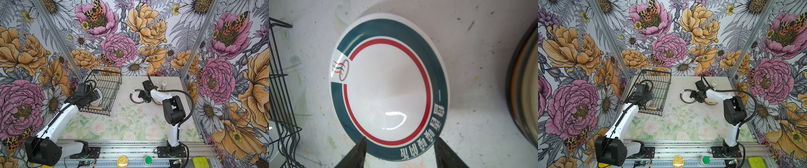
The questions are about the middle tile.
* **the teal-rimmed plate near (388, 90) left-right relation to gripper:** left
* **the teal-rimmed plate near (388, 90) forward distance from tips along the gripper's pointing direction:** 5.4 cm
